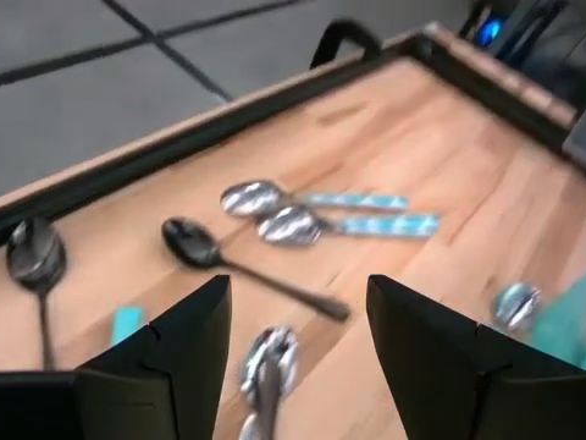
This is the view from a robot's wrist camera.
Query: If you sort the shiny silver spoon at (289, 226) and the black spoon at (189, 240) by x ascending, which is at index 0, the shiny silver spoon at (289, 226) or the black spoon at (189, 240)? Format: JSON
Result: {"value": "the black spoon"}
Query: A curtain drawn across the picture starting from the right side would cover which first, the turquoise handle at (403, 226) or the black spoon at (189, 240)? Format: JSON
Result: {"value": "the turquoise handle"}
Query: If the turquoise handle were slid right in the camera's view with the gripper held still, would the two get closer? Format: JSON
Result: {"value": "no"}
